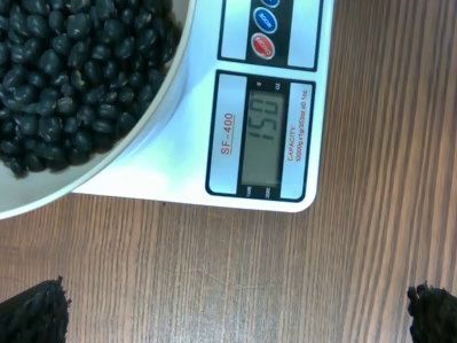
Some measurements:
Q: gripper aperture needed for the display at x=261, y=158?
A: About 2.0 cm.
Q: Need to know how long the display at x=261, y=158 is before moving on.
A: Somewhere around 5.0 cm.
